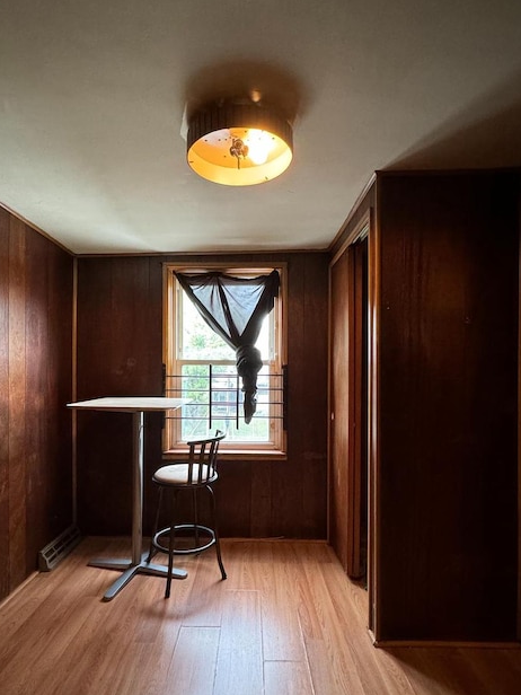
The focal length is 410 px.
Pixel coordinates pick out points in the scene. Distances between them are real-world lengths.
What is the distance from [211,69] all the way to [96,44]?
33cm

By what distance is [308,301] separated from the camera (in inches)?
128

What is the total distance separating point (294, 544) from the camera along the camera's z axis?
119 inches

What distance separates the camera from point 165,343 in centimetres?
323

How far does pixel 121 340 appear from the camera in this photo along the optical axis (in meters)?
3.22

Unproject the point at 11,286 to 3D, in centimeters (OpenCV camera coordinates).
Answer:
(-148, -35, 240)

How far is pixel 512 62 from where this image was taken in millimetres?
1364

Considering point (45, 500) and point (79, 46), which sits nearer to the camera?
point (79, 46)

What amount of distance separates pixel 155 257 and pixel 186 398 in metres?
1.14

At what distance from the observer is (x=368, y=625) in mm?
2004

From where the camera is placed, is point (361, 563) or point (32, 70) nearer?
point (32, 70)

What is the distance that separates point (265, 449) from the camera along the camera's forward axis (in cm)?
320

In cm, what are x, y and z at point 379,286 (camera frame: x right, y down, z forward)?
(56, -28, 202)

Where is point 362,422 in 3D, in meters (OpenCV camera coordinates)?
(0.63, 0.48, 2.57)

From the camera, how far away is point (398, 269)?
2027 mm

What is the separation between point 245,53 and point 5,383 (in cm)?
206

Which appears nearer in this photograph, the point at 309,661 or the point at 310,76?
the point at 310,76

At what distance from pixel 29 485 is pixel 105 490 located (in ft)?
2.28

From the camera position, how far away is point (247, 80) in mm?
1383

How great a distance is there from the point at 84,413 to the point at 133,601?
148 cm

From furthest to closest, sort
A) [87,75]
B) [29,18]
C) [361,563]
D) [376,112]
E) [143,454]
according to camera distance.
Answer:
[143,454]
[361,563]
[376,112]
[87,75]
[29,18]

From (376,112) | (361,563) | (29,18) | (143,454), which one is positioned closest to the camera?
(29,18)

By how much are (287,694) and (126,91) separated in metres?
2.31
